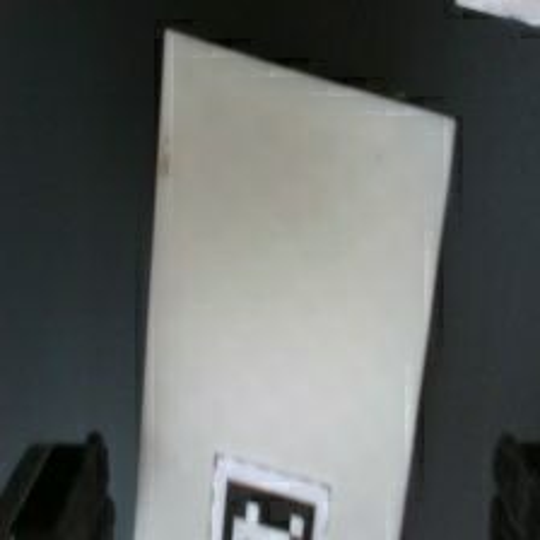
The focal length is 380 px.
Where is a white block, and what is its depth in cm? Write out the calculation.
Location: (300, 218)
Edge pixels: (149, 285), (431, 303)
Span in pixels = √((431 - 149)² + (303 - 285)²) = 283 px
Physical span ≈ 6.1 cm
Depth = focal length · physical span / span in pixels = 380 · 6.1 / 283 = 8.2 cm
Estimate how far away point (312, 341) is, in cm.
8.4
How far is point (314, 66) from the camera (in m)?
0.10
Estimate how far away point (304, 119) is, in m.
0.08
